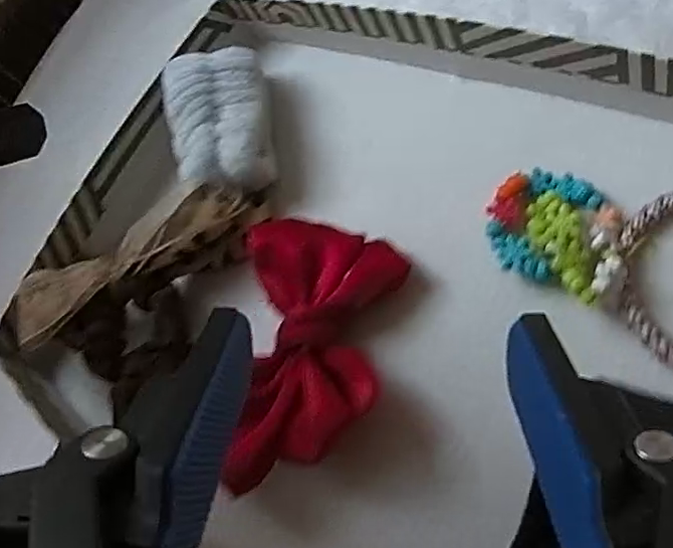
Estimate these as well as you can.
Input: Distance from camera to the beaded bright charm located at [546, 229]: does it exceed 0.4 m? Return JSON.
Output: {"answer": false}
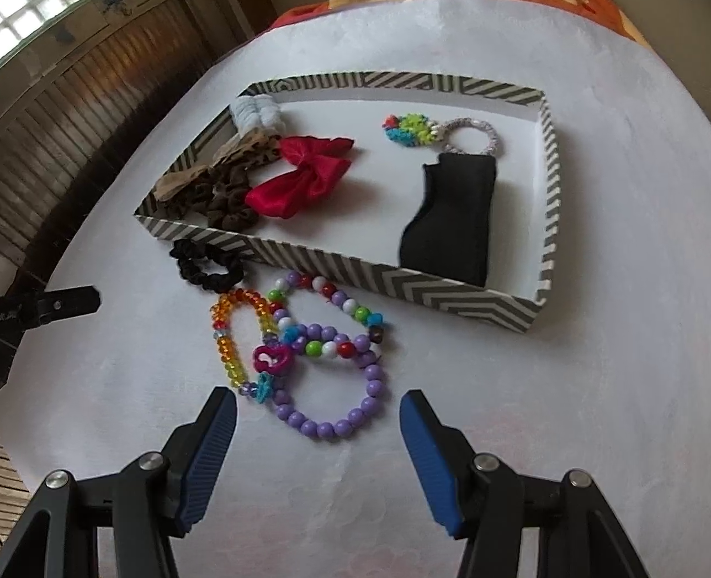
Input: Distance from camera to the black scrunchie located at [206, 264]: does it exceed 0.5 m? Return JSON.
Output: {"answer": false}
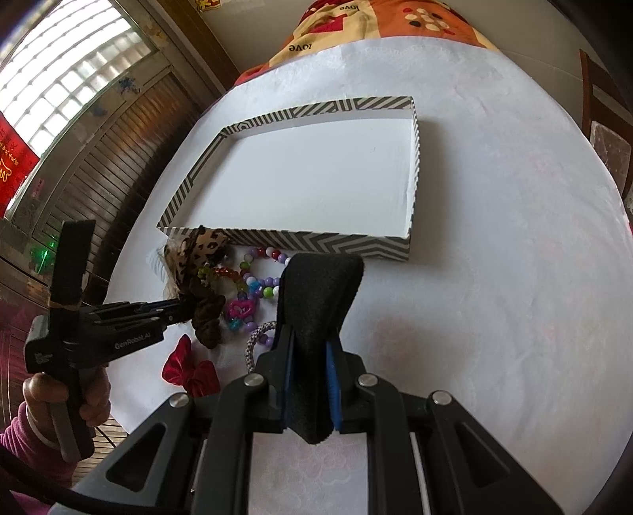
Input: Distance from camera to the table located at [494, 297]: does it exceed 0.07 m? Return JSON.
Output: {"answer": true}
